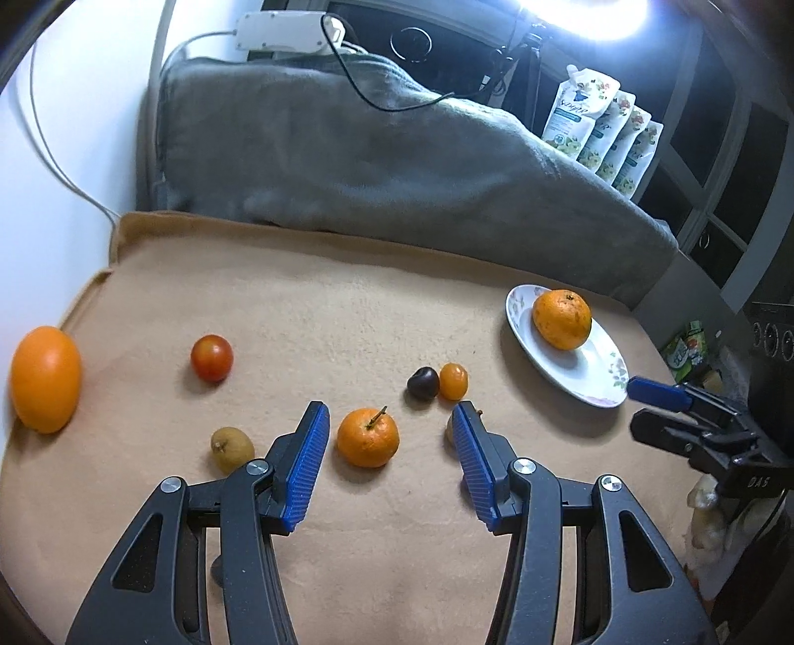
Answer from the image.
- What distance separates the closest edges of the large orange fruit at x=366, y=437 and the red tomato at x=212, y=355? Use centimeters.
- ~8.4 cm.
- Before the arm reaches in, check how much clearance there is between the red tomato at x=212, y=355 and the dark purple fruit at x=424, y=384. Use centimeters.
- ~12.5 cm.
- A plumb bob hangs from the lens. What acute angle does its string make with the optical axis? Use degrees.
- ~49°.
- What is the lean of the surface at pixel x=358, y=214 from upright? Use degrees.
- ~8°.
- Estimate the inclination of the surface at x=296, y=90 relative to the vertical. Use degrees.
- ~12°.
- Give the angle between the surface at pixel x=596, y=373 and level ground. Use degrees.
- ~27°.
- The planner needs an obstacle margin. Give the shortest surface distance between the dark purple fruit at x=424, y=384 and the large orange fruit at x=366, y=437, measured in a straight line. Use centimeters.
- ~4.3 cm.
